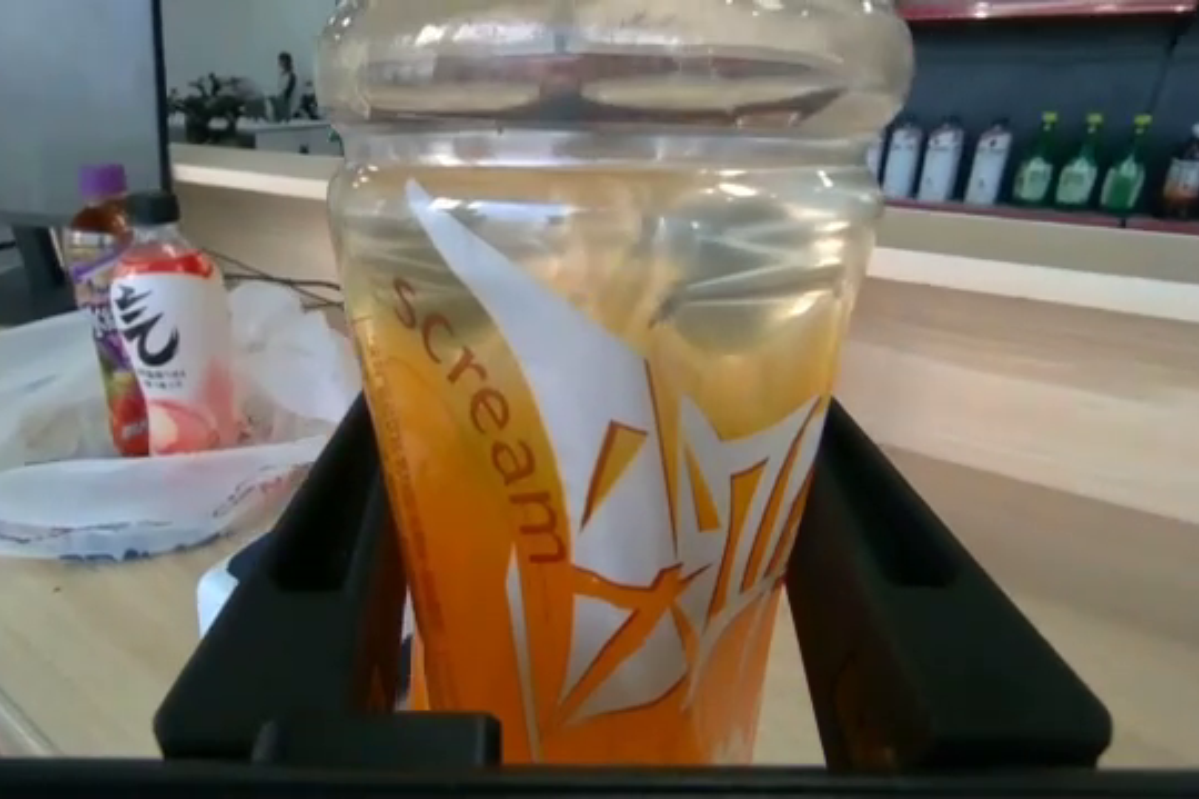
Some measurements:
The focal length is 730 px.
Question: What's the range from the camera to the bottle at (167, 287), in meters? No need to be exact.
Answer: 0.43 meters

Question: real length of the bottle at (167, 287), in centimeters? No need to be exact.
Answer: 16 centimeters

